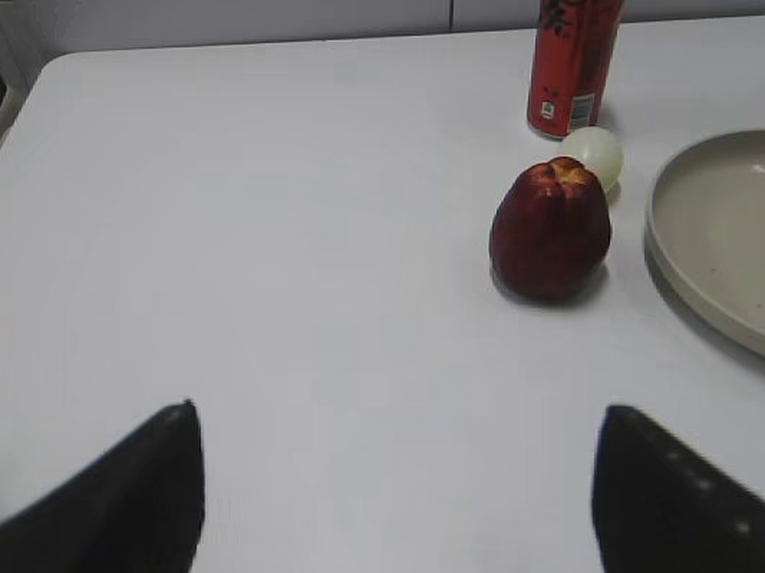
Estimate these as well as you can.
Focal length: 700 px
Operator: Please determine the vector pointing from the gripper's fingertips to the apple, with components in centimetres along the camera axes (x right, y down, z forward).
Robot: 9.7, -5.8, 29.8
